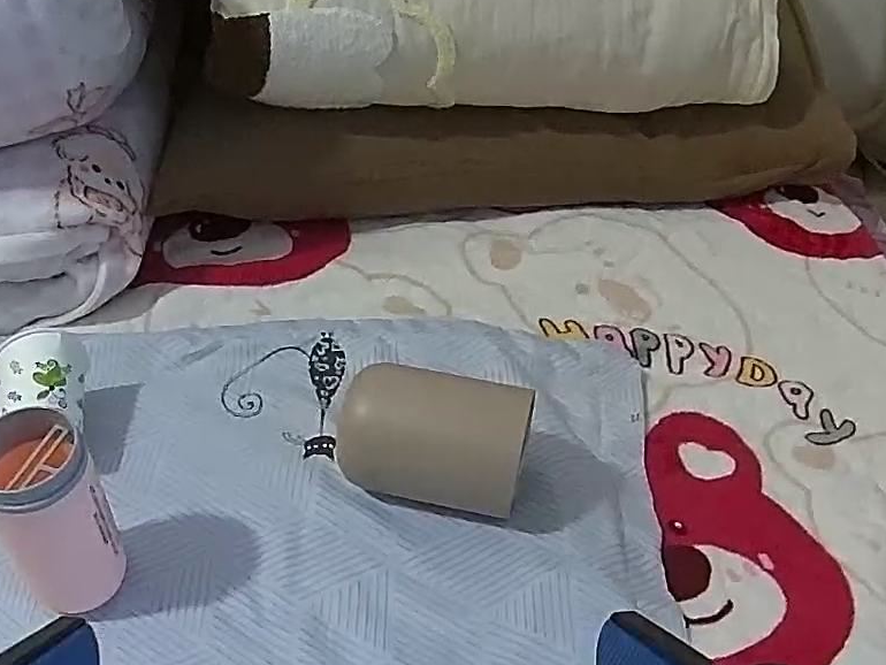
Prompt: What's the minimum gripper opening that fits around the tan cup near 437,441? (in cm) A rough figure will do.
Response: It's about 8 cm across.

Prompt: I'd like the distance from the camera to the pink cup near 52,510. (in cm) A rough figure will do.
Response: It's roughly 39 cm from the lens.

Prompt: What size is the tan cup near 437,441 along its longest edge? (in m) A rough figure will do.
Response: Roughly 0.11 m at its longest.

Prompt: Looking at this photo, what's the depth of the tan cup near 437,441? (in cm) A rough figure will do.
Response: It's 46 cm away.

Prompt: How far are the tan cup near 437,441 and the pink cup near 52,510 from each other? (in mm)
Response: About 204 mm.

